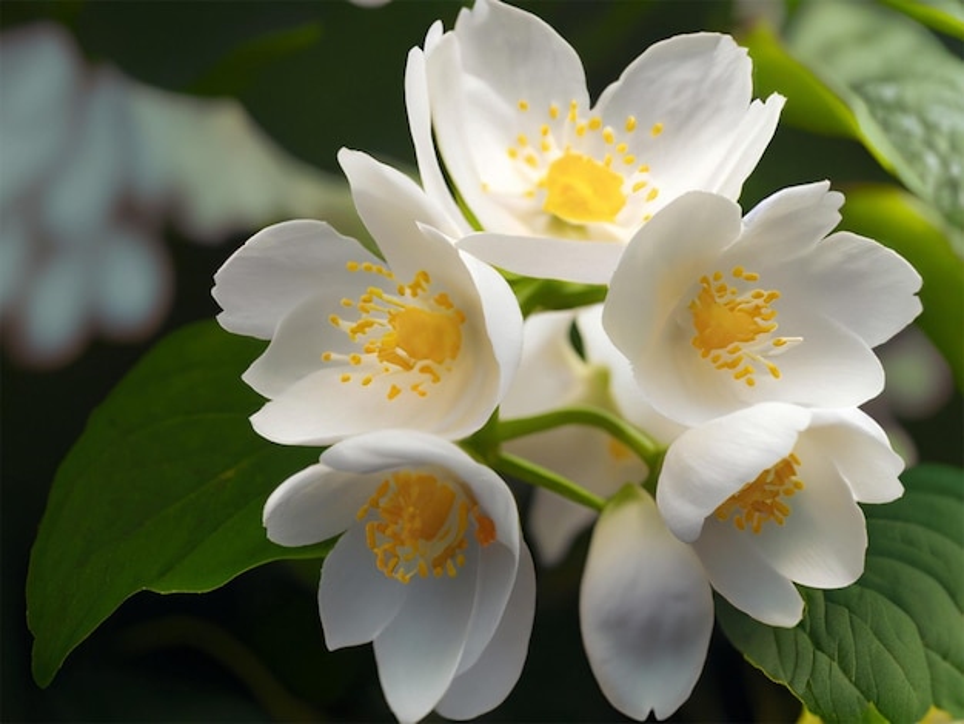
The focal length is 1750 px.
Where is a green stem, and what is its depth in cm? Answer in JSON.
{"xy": [590, 419], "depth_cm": 18.8}
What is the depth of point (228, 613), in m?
0.258
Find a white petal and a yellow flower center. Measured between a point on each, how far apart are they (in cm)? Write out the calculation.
White petal: at (431, 455), depth ≈ 15.9 cm
Yellow flower center: at (581, 165), depth ≈ 19.0 cm
Difference across the image ≈ 3.4 cm
Depth difference = 19.0 − 15.9 = 3.1 cm
Total distance = √(difference across the image² + depth difference²) = √(3.4² + 3.1²) = 4.6 cm
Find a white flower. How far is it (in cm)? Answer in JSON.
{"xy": [755, 304], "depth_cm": 17.5}
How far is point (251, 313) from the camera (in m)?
0.176
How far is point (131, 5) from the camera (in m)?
0.257
